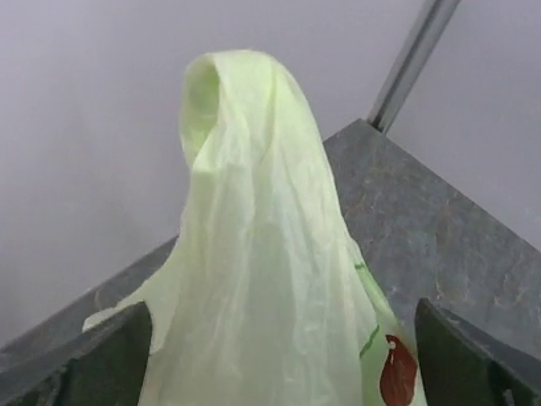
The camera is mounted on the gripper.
Prompt: distance from camera to the bag near (255,394)?
1. 0.348 metres 2. 0.217 metres 3. 0.135 metres 4. 0.084 metres
Response: 3.

Prompt: What is the distance between the surface at (416,165) and the bag near (255,394), measured point to point?
1. 0.564 metres 2. 0.344 metres
Response: 1.

Prompt: the depth at the surface at (56,208)?
1. 0.339 metres 2. 0.535 metres
Response: 1.

Prompt: Please verify whether the lens is less than 0.071 metres from the surface at (261,189).
1. Yes 2. No
Response: 2.

